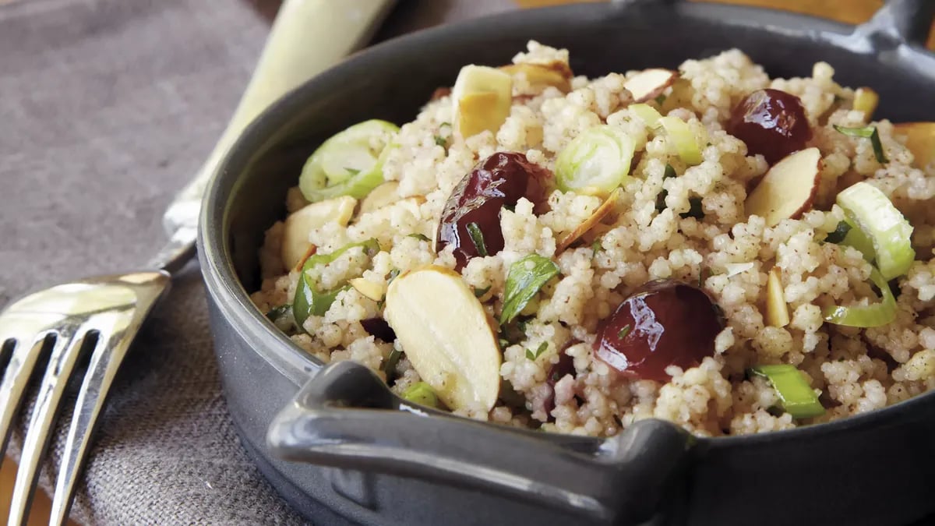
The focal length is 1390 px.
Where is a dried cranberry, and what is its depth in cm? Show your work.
Location: (659, 330)
Edges: (594, 354), (718, 308)
Size in the image = √((718 − 594)² + (354 − 308)²) = 132 px
True size ≈ 1.6 cm
Depth = focal length × true size / size in the image = 1390 × 1.6 / 132 = 16.8 cm
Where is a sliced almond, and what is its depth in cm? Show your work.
Location: (445, 337)
Edges: (407, 273), (488, 410)
Size in the image = √((488 − 407)² + (410 − 273)²) = 159 px
True size ≈ 2.1 cm
Depth = focal length × true size / size in the image = 1390 × 2.1 / 159 = 18.4 cm
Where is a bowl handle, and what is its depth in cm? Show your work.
Location: (480, 447)
Edges: (277, 418), (678, 481)
Size in the image = √((678 − 277)² + (481 − 418)²) = 406 px
True size ≈ 4.3 cm
Depth = focal length × true size / size in the image = 1390 × 4.3 / 406 = 14.7 cm
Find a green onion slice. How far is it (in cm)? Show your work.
Location: (347, 162)
Edges: (303, 195), (397, 126)
Size in the image = √((397 − 303)² + (195 − 126)²) = 117 px
True size ≈ 1.9 cm
Depth = focal length × true size / size in the image = 1390 × 1.9 / 117 = 22.6 cm
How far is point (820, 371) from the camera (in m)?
0.179
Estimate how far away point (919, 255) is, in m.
0.195
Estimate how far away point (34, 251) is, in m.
0.251
